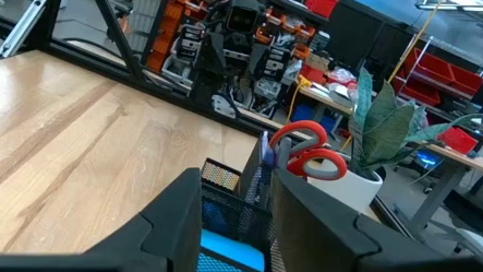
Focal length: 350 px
### Could you tell me how far to the left or right the scissors is from the fingers?
97 mm right.

### Tell me the along-axis distance from the gripper's tips to the scissors.
217 mm.

